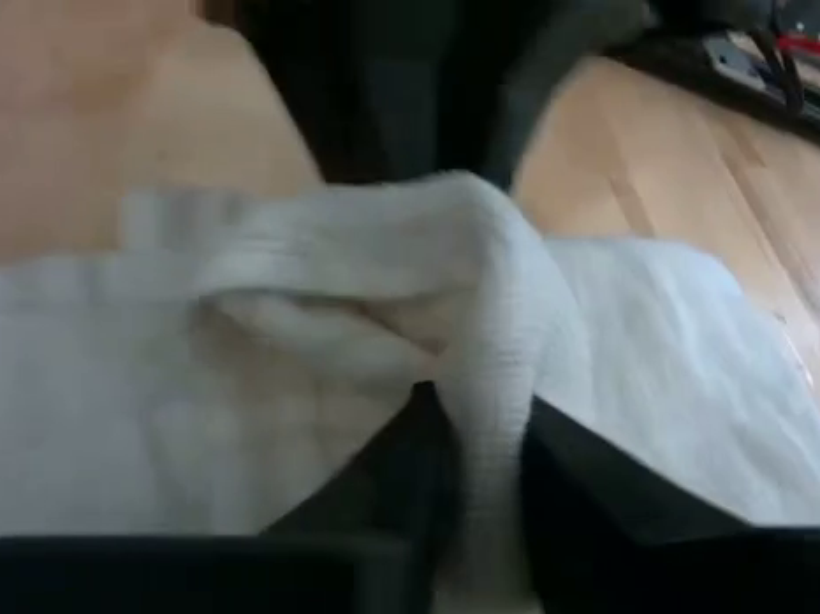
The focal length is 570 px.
sideways and vertical correction to aim the gripper at the white towel located at (481, 335)? Measure in cm. -> 0 cm left, 2 cm up.
